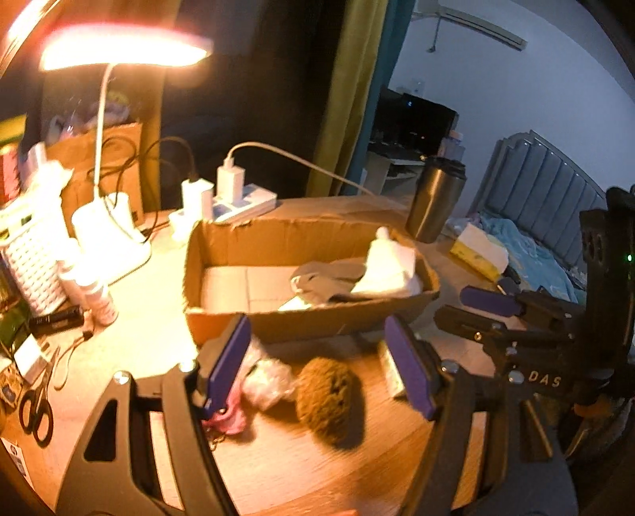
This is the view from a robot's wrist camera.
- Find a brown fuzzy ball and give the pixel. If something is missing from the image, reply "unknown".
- (328, 395)
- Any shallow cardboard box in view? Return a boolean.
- True
